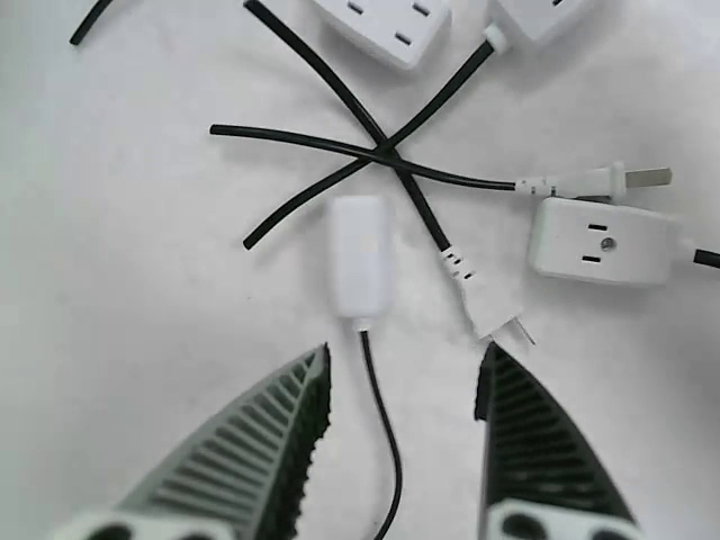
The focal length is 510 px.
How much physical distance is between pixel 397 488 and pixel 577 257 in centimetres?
13.1

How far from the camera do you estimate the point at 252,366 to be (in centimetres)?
24.3

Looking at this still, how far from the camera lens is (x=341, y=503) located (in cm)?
24.5

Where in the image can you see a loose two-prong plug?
(494, 317)

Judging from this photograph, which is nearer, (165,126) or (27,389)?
(165,126)

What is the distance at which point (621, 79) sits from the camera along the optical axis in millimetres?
198

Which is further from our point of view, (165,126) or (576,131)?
(165,126)

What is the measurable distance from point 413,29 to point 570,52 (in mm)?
64

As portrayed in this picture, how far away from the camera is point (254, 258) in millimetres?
235

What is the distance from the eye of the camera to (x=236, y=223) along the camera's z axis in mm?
234

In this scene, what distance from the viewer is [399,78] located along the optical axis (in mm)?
212

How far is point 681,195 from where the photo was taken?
0.200 meters

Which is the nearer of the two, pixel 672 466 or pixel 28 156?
pixel 672 466

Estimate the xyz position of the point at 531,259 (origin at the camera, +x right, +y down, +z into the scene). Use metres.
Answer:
(0.068, -0.005, 0.203)

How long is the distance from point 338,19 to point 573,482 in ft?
0.576

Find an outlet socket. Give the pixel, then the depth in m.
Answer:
(602, 243), 0.192 m

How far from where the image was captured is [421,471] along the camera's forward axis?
0.236m

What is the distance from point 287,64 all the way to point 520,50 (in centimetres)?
9.6

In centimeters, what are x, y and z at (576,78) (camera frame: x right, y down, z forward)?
(8.5, -7.6, 20.1)
